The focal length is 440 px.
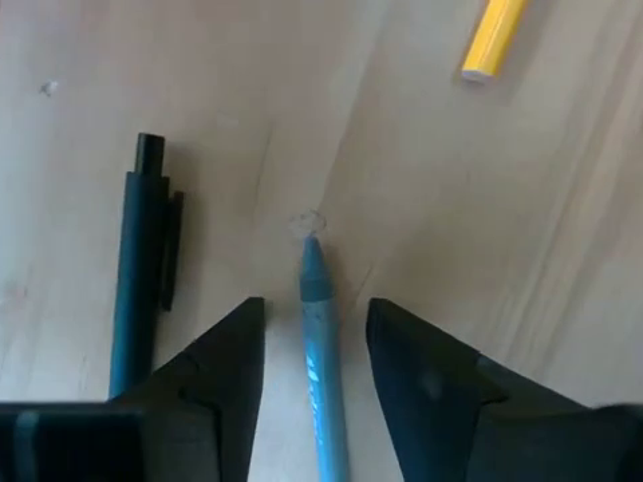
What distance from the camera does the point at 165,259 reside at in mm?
99

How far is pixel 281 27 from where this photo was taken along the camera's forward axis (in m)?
0.093

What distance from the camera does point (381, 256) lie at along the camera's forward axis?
101 millimetres

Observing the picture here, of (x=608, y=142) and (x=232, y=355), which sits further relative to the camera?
(x=608, y=142)

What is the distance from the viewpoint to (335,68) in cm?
9.5

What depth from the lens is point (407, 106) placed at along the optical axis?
96 mm

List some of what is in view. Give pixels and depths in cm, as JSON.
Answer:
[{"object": "blue pencil", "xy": [320, 351], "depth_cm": 10.2}, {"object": "yellow pencil", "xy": [490, 38], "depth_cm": 9.3}, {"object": "black pen", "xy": [138, 273], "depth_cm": 9.5}]

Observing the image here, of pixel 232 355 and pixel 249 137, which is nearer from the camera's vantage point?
pixel 232 355

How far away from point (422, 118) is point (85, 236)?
0.270 ft

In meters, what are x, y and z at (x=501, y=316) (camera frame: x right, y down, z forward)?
(0.042, 0.018, 0.104)

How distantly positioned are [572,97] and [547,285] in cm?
4.2

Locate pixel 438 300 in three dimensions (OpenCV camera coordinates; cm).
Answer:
(2.7, 1.4, 10.3)

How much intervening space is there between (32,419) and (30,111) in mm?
89

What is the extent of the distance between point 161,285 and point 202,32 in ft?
0.190

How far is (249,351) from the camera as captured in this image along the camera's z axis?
7.8 cm

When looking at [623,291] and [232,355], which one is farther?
[623,291]

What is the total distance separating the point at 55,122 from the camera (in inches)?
3.73

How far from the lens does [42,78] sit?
93mm
